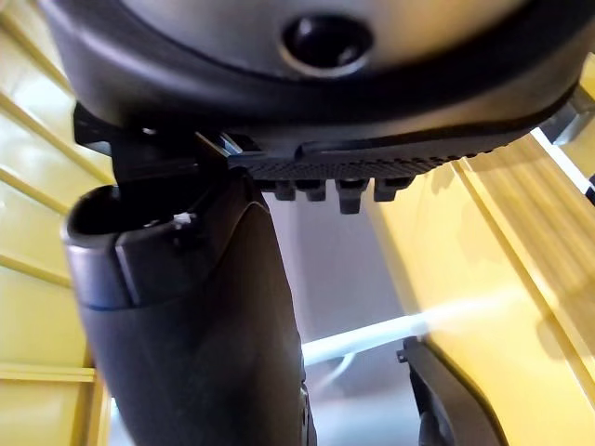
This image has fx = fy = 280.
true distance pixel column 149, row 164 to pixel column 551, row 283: 16.2 cm
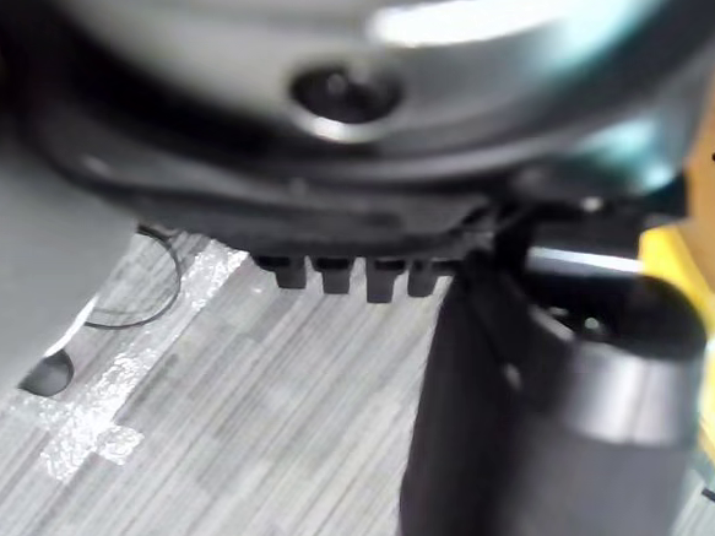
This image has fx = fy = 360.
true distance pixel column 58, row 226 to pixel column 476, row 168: 8.3 cm
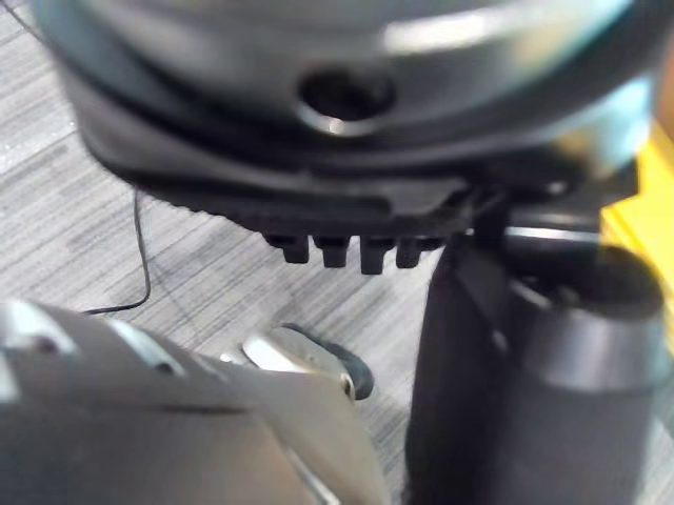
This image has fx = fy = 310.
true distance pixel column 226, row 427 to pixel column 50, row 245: 63.1 cm
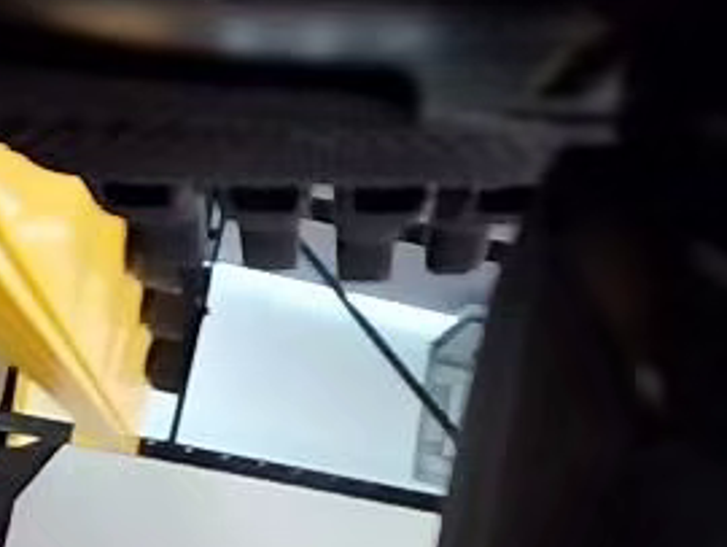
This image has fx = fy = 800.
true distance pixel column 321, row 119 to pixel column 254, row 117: 0.5 cm
